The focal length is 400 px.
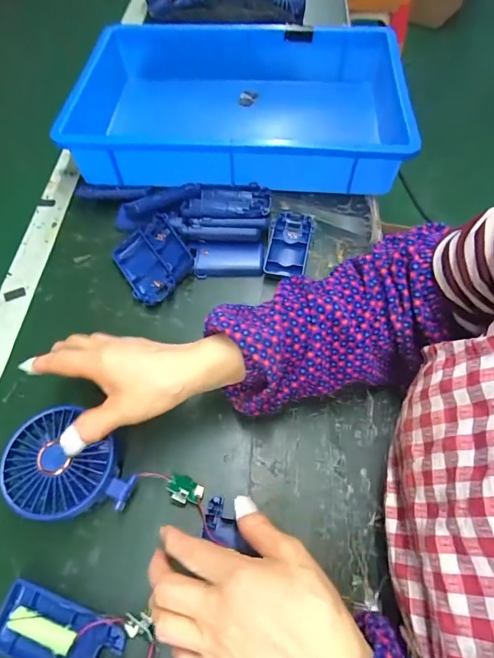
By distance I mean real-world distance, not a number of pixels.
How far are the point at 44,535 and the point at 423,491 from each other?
29.8 centimetres

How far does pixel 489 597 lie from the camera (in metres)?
0.197

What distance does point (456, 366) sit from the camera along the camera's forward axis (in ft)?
0.828

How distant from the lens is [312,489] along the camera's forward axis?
0.348 metres

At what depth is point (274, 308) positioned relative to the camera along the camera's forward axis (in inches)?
12.38

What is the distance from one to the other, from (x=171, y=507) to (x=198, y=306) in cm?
20.6

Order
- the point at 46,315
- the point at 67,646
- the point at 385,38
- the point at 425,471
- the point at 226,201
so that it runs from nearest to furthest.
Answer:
the point at 425,471 → the point at 67,646 → the point at 46,315 → the point at 226,201 → the point at 385,38

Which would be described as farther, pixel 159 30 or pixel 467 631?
pixel 159 30

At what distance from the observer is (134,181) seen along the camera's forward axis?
521 mm

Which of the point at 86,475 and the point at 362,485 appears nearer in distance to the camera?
the point at 86,475

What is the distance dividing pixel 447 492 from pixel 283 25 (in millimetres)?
673

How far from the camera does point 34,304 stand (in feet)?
1.456

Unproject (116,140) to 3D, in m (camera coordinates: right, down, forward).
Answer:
(-0.152, -0.220, 0.468)

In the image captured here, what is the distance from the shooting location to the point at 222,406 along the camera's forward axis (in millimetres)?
392

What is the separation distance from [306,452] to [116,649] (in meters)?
0.200

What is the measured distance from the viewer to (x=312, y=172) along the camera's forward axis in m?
0.493

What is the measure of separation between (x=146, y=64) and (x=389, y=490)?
0.683 meters

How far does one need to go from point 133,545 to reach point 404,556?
205 millimetres

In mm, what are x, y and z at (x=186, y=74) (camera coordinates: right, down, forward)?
(-97, -408, 644)

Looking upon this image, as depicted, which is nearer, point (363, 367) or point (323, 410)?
point (363, 367)

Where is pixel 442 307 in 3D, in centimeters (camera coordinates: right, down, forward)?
(15.3, -1.7, 31.4)

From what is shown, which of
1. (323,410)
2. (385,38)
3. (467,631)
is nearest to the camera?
(467,631)

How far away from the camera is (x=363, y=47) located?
0.605 meters
